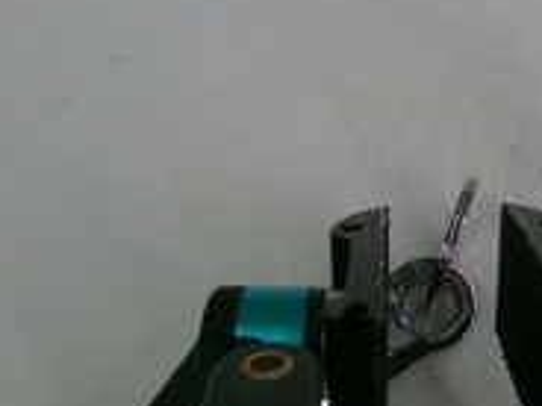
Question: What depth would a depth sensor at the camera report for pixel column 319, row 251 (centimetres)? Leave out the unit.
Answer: 13.0

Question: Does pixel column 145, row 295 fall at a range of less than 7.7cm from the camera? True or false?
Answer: false

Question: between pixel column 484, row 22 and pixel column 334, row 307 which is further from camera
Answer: pixel column 484, row 22

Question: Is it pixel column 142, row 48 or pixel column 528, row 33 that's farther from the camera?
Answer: pixel column 142, row 48

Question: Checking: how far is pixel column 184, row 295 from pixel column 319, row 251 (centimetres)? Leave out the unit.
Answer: 2.9

